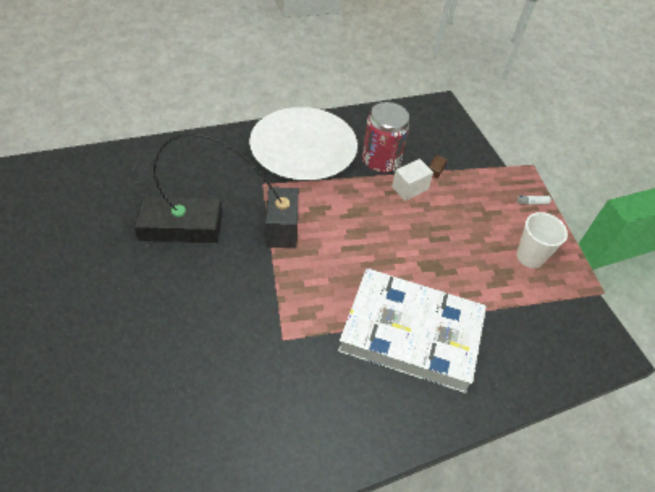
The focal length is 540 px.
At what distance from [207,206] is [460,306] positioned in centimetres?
45.7

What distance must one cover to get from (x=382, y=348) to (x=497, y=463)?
969 mm

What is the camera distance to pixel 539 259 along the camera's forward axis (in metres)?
0.94

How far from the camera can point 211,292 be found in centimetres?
90.2

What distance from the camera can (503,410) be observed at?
80.4 cm

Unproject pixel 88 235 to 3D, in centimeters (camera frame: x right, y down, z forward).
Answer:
(-39.6, -1.9, 95.6)

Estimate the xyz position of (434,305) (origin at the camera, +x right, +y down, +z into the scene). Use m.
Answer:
(0.172, 0.094, 0.865)

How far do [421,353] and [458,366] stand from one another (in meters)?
0.06

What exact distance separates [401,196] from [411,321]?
0.29m

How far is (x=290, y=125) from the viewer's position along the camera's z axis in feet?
3.75

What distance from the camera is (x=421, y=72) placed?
2686mm

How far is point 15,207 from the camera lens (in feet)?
3.23

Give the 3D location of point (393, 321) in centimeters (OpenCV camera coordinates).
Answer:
(10.4, 11.6, 84.4)

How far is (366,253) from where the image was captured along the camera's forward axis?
96.4 centimetres

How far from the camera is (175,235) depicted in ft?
3.08

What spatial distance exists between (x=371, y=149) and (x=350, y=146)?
0.07m

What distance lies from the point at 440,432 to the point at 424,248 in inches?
12.95

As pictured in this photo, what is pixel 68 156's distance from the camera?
3.488 ft
